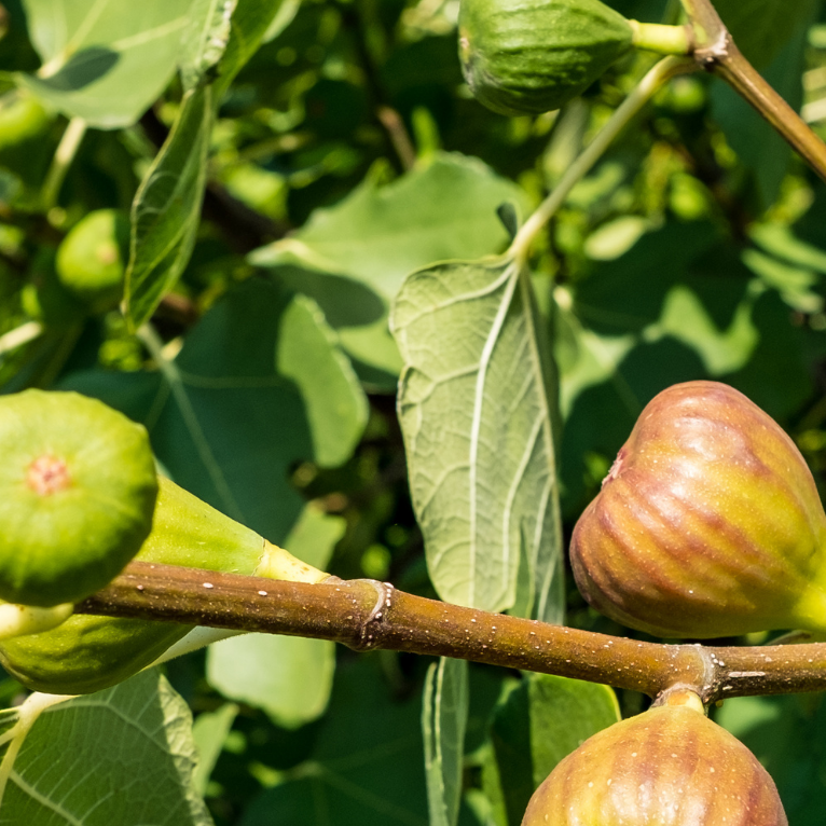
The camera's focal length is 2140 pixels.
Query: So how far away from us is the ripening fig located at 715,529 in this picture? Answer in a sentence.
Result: The image puts the ripening fig located at 715,529 at a depth of 37.9 centimetres.
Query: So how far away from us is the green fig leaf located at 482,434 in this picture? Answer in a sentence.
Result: The image puts the green fig leaf located at 482,434 at a depth of 51.0 centimetres.
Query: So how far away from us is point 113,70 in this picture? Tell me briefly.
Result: The image puts point 113,70 at a depth of 60.6 centimetres.
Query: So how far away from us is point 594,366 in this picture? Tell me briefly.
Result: The image puts point 594,366 at a depth of 67.9 centimetres.
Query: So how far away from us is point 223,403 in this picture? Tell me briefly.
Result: The image puts point 223,403 at a depth of 63.5 centimetres.
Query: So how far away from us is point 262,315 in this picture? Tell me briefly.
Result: The image puts point 262,315 at a depth of 62.9 centimetres.
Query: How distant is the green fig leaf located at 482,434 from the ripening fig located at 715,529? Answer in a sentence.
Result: The straight-line distance between the ripening fig located at 715,529 and the green fig leaf located at 482,434 is 14.2 centimetres.
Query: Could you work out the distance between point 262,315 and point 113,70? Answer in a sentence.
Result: Point 113,70 lies at a distance from point 262,315 of about 7.9 centimetres.
